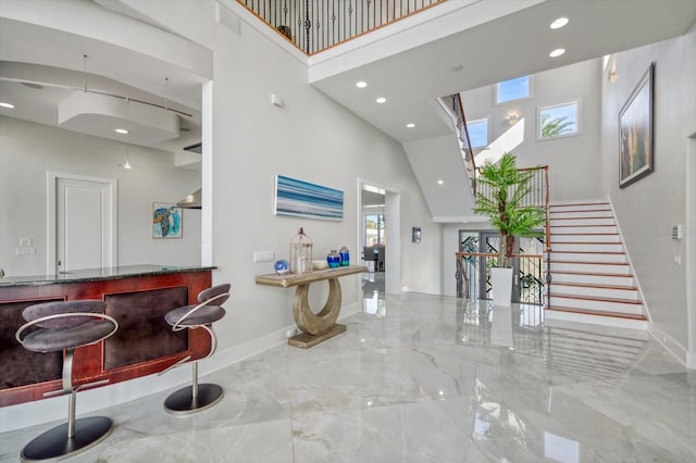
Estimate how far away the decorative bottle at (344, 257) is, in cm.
440.6
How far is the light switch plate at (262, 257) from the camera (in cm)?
361.9
